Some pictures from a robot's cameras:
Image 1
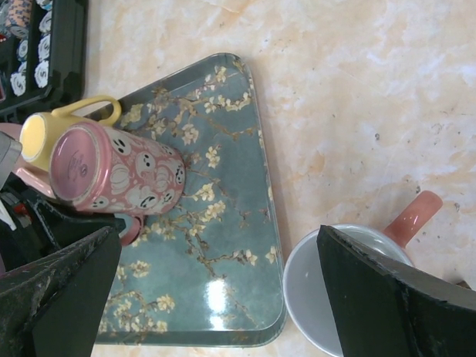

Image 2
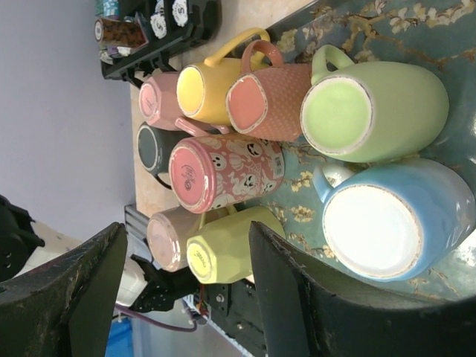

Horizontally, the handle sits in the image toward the right.
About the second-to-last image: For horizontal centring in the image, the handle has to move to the left.
